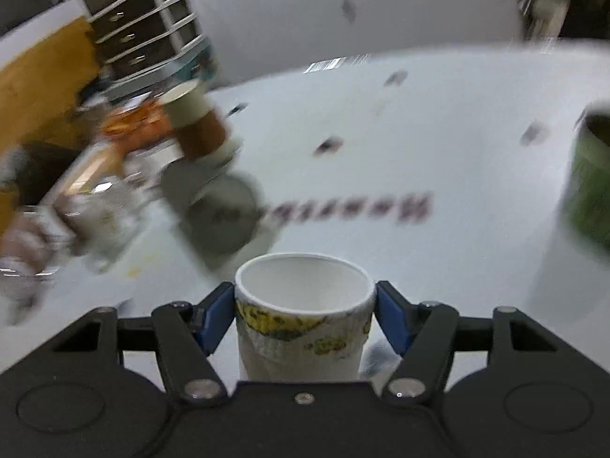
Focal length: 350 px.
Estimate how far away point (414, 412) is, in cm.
5.0
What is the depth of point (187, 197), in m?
0.276
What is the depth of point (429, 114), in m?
0.384
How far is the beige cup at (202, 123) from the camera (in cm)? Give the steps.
Real span ≈ 6.1 cm
Edges: (176, 139), (218, 114)
Span in the image = √((218 - 176)² + (139 - 114)²) = 49 px
Depth = focal length × real span / span in the image = 350 × 6.1 / 49 = 43.6 cm
